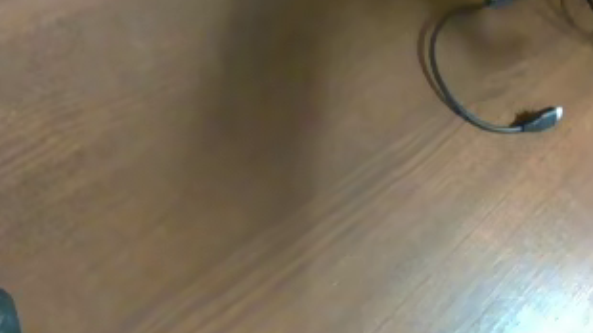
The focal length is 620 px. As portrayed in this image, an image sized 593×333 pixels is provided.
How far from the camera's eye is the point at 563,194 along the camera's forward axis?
0.59 metres

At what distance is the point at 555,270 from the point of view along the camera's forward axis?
54.7 centimetres

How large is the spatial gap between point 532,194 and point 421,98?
5.44 inches

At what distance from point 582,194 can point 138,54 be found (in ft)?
1.43

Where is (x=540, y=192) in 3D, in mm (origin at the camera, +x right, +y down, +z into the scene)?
(233, 25, 584)

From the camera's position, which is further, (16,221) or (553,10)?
(553,10)

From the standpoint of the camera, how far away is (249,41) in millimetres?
557

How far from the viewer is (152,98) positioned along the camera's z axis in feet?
1.63

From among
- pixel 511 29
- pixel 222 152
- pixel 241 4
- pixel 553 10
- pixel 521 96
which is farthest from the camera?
pixel 553 10

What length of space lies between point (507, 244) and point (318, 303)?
0.623 feet

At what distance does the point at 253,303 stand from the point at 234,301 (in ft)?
0.04

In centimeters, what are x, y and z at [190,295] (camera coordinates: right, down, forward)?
(-7.2, 8.7, 43.7)

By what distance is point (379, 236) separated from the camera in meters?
0.51

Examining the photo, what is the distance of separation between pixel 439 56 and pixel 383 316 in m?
0.28

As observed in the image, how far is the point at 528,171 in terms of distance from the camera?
592mm

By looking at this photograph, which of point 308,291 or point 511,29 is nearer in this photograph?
point 308,291

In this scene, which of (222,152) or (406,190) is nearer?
(222,152)

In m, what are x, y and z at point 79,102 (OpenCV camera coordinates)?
(-0.164, -0.049, 0.476)

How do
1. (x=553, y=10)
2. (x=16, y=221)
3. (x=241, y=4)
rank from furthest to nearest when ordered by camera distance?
(x=553, y=10) > (x=241, y=4) > (x=16, y=221)

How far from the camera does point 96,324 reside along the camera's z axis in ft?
1.34

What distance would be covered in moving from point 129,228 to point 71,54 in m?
0.15

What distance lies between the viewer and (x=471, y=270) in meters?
0.52

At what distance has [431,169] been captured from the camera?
0.56 m
